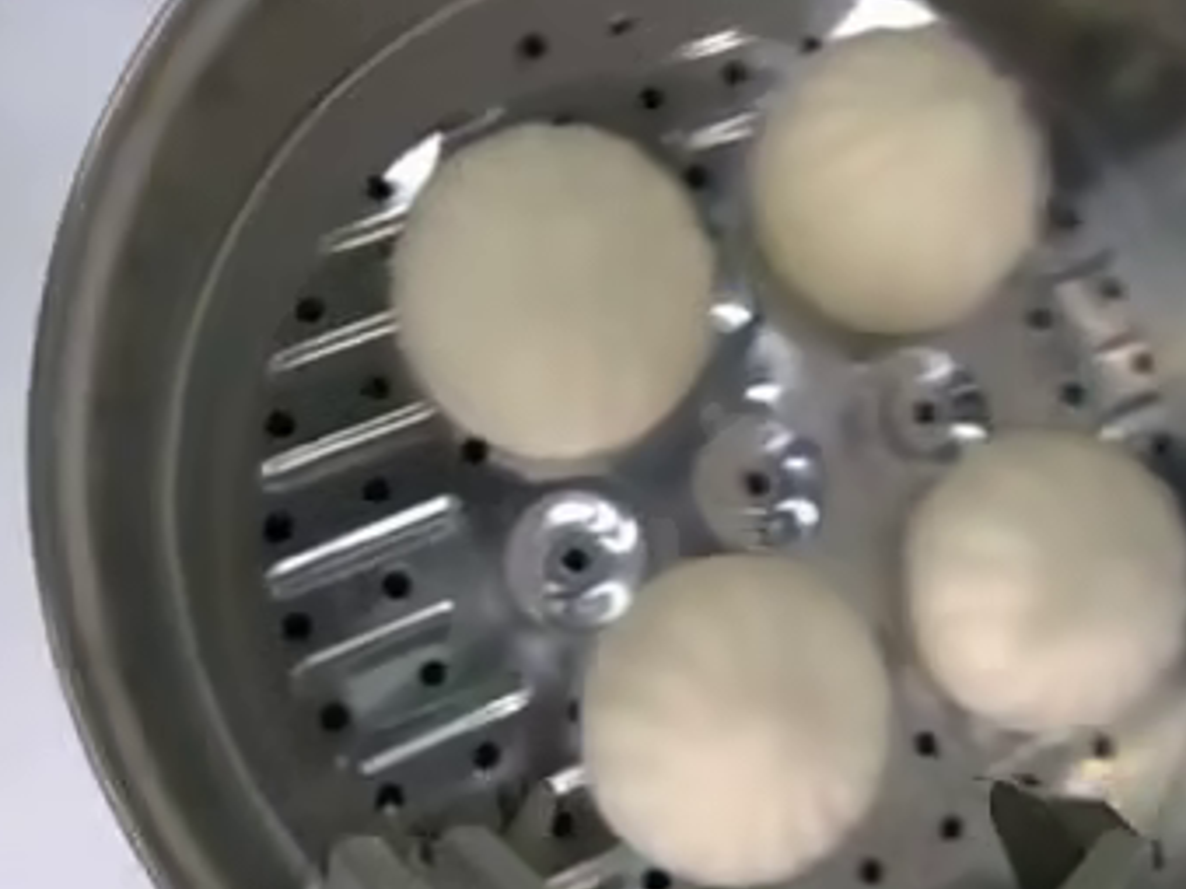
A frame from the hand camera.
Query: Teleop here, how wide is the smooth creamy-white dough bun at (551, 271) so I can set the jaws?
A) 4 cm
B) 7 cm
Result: B)
